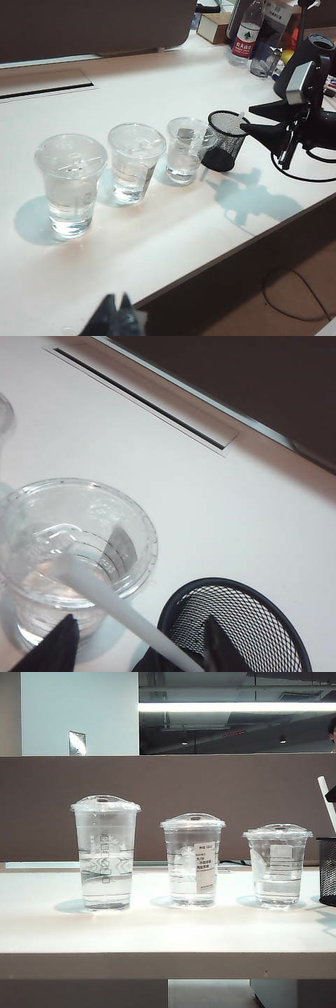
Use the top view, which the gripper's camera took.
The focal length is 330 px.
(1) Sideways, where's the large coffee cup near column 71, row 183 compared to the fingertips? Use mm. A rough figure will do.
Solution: Left by 94 mm.
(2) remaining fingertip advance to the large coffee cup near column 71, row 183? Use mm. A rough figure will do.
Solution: 301 mm.
